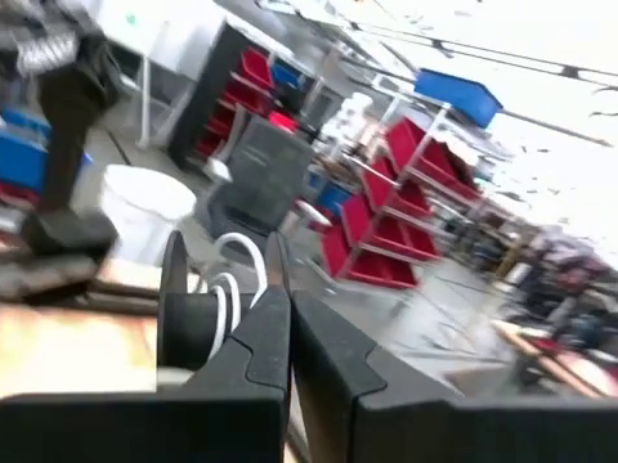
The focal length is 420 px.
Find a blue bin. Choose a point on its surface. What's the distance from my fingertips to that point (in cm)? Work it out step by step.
Where the fingertips would meet: pixel (290, 304), depth ≈ 10.9 cm
Blue bin: pixel (449, 89), depth ≈ 287.9 cm
Forward = object depth − fingertip depth = 287.9 − 10.9 = 277.0 cm
Right of the fingertips ≈ 137.4 cm
Down from the fingertips ≈ -102.1 cm
Total distance = √(forward² + right² + down²) = √(277.0² + 137.4² + (-102.1)²) = 325.6 cm
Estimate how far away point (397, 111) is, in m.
3.381
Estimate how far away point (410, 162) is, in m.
2.979
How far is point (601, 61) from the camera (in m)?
3.481
